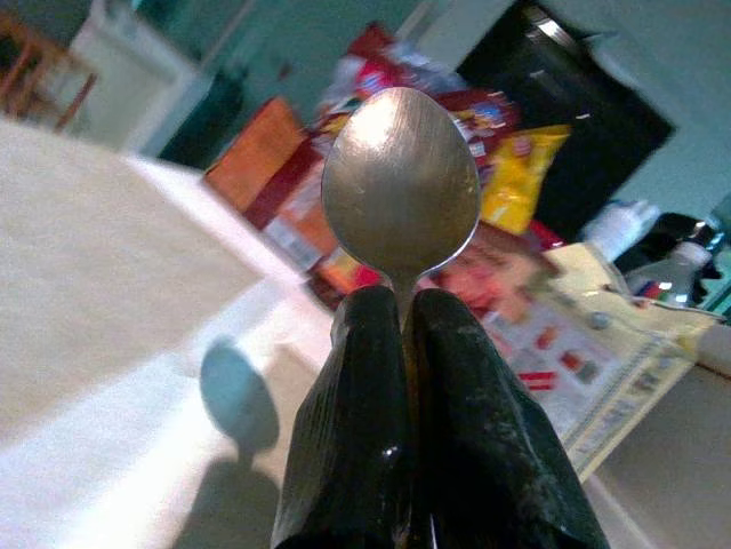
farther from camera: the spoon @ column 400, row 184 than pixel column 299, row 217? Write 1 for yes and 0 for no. 0
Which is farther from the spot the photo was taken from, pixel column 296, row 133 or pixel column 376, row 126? Pixel column 296, row 133 is further.
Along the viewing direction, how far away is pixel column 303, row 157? 45.3 cm, roughly.
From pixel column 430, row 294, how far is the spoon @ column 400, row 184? Straight line: 4.0 cm.
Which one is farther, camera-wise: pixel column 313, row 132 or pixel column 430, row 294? Pixel column 313, row 132 is farther.
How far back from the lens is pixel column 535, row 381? It's roughly 39.5 cm from the lens.
